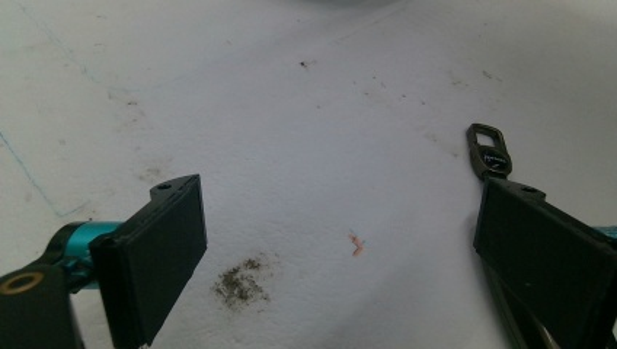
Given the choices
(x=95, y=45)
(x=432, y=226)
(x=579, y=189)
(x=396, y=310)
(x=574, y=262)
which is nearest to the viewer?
(x=574, y=262)

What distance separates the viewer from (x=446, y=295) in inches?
5.54

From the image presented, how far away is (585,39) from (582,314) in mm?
358

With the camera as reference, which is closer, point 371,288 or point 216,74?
point 371,288

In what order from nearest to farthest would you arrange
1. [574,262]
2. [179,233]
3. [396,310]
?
[574,262] < [179,233] < [396,310]

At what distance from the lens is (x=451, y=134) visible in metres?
0.20

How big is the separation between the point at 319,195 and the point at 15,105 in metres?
0.18

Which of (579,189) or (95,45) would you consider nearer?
(579,189)

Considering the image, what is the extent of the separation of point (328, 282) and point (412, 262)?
42 mm

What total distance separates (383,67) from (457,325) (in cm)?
17.6

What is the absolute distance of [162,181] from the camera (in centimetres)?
15.7

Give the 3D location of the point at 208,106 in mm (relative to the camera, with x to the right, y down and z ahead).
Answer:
(-60, -40, 191)

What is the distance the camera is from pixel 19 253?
12.9 cm

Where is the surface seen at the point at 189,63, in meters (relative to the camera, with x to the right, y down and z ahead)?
(-0.079, -0.075, 0.212)

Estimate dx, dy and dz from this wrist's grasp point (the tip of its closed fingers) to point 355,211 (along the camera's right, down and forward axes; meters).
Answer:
(0.014, 0.013, 0.048)

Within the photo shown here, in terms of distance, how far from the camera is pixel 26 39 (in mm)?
206

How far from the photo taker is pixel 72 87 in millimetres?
187

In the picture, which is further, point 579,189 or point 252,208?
point 579,189

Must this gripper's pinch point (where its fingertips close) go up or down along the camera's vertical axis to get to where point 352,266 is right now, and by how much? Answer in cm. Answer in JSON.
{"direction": "down", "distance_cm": 3.6}

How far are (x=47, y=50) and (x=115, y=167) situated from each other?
0.12 m

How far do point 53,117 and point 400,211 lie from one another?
19.6 cm

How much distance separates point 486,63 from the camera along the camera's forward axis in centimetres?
25.6

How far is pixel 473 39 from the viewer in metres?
0.28

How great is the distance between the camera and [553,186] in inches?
7.34

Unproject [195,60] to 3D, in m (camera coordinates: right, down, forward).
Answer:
(-0.076, -0.077, 0.215)

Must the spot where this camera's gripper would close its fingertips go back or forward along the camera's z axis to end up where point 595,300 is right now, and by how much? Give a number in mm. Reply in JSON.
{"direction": "back", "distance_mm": 52}

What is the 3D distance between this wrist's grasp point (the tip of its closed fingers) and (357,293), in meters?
0.05
